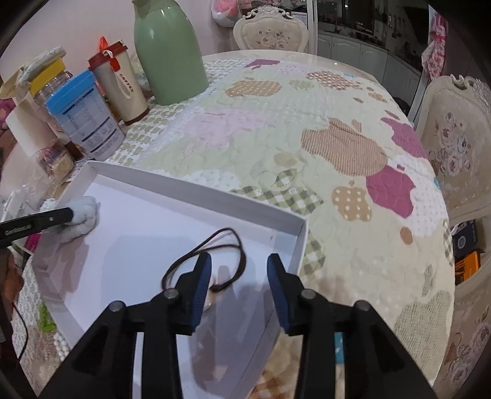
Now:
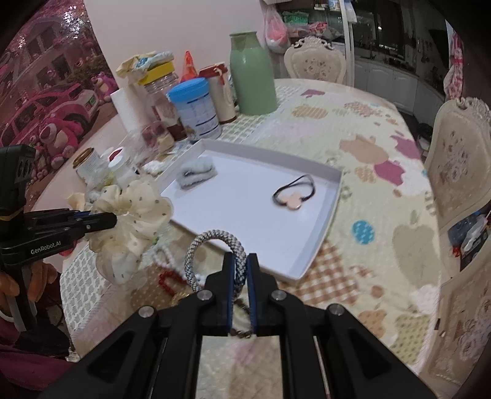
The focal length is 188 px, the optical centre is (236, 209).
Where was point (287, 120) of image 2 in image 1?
[216, 105]
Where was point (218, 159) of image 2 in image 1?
[108, 192]
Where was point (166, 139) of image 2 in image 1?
[60, 164]
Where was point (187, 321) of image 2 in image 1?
on the gripper
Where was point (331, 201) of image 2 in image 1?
hidden
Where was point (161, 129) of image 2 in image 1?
[57, 151]
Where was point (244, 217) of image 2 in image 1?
hidden
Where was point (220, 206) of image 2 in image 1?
[97, 288]
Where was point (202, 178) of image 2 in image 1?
[80, 233]
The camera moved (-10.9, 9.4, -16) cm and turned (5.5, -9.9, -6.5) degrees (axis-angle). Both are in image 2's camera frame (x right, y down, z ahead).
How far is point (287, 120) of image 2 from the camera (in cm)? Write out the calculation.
In image 1: (216, 105)
Lens distortion: too large to triangulate
Depth by eye ≈ 48.1 cm
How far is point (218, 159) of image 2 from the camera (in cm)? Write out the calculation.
In image 1: (108, 192)
Lens distortion: too large to triangulate
Depth by eye ≈ 42.2 cm
